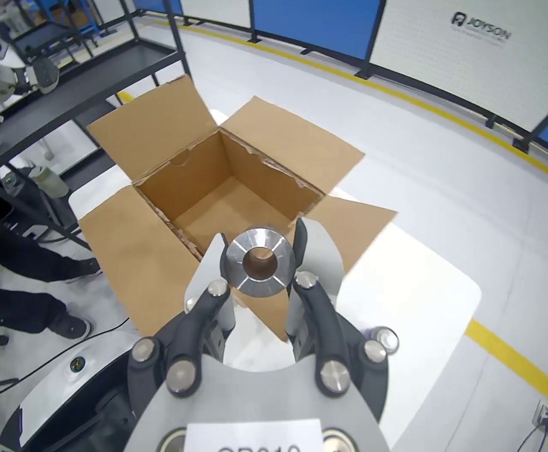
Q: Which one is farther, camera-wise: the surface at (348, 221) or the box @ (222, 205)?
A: I'd go with the box @ (222, 205).
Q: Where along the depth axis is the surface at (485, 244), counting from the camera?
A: Somewhere near 110.8 centimetres.
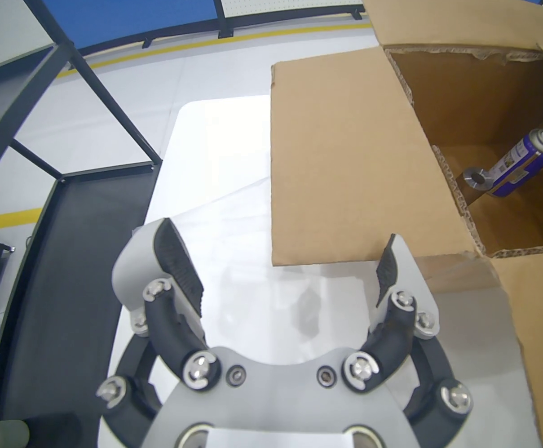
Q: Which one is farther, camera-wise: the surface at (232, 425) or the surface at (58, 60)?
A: I'd go with the surface at (58, 60).
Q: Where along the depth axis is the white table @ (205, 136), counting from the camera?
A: Somewhere near 41.5 centimetres.
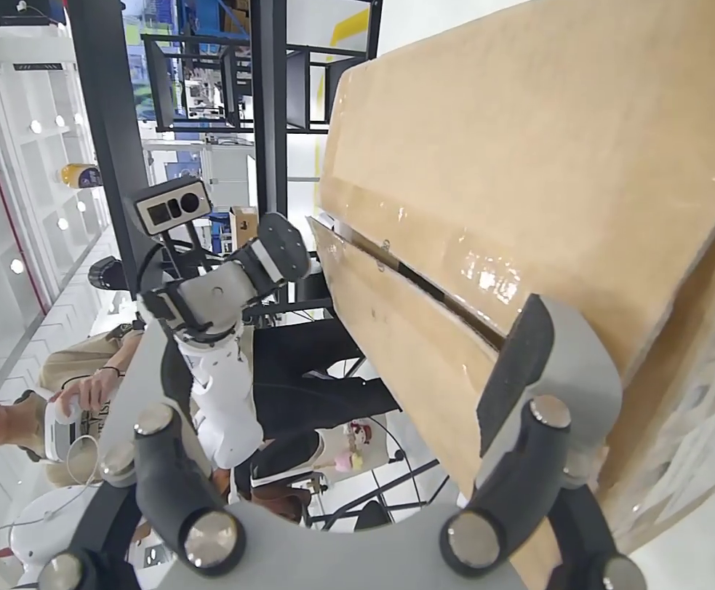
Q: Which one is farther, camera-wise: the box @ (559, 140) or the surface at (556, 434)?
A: I'd go with the box @ (559, 140).
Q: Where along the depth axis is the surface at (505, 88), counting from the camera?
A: Somewhere near 12.4 centimetres.
